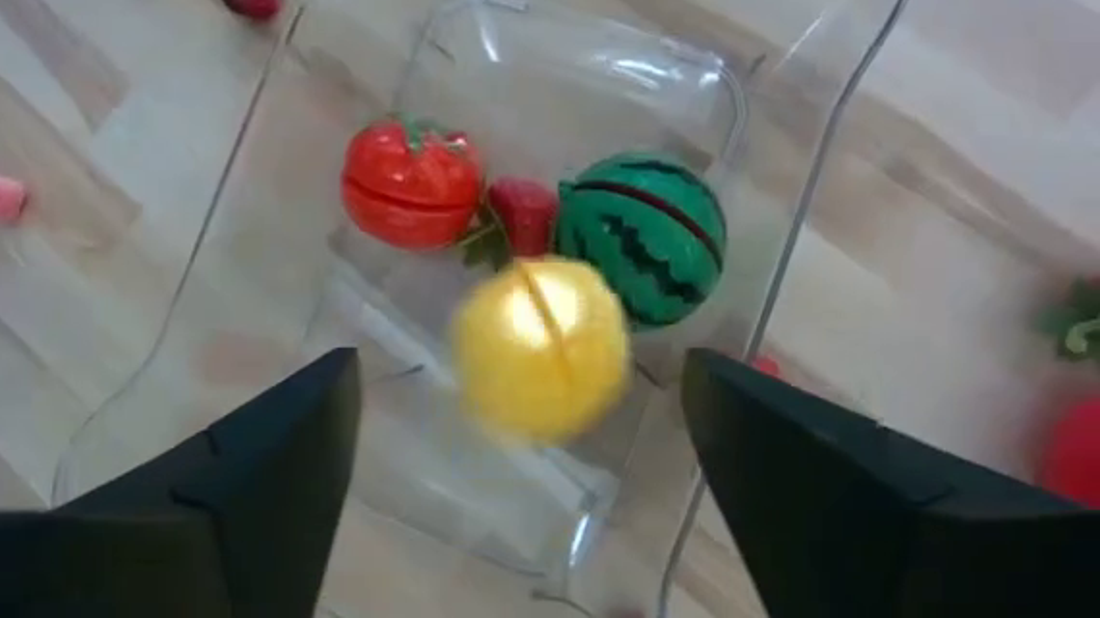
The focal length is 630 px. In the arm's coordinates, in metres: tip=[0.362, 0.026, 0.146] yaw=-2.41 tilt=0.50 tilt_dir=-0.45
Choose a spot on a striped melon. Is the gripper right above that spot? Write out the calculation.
Striped melon: at (641, 238)
Spot straight below the gripper: (560, 362)
Gap right in the picture ≈ 0.022 m
Gap up in the picture ≈ 0.037 m
Picture right, in the arm's axes = (cos(yaw), sin(yaw)) = (cos(-2.41), sin(-2.41)) = (-0.744, -0.668)
Picture up, in the arm's axes = (-sin(yaw), cos(yaw)) = (0.668, -0.744)
Move = gap right * picture right + gap up * picture up = 0.022 * (-0.744, -0.668) + 0.037 * (0.668, -0.744) = (0.008, -0.042) m
Target = tip + move = (0.362, 0.026) + (0.008, -0.042) = (0.370, -0.016) m
Distance to move = sqrt(0.008^2 + (-0.042)^2) = 0.043 m
Lined up (within 0.02 m)? 0.043 >= 0.02, so no
